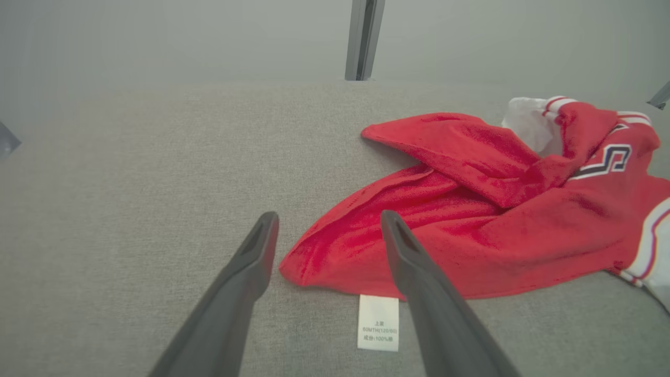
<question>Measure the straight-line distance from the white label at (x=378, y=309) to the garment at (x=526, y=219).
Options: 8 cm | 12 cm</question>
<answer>12 cm</answer>
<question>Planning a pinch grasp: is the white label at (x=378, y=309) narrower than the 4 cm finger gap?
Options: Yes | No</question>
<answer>Yes</answer>
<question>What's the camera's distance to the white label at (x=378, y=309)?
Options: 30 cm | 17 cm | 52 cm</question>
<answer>17 cm</answer>
